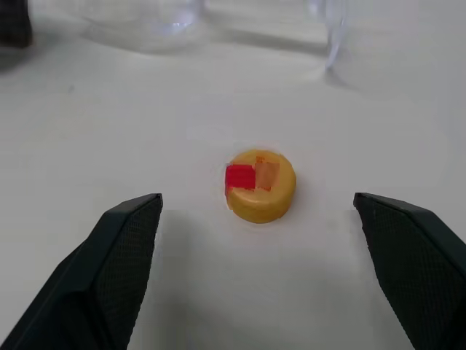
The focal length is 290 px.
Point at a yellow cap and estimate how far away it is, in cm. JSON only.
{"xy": [259, 200], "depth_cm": 10.1}
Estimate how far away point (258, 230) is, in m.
0.109
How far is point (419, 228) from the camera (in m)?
0.070
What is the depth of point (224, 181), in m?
0.120
